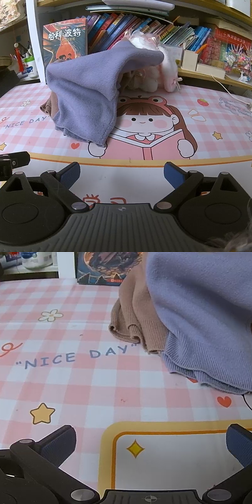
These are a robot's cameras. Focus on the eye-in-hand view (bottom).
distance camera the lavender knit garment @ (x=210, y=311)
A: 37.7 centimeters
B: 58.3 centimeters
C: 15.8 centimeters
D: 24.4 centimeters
D
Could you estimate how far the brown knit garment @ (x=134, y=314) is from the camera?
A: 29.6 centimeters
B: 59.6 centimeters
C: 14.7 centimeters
A
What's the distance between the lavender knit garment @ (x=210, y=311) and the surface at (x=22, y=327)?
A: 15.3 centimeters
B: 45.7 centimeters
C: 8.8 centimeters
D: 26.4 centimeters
D
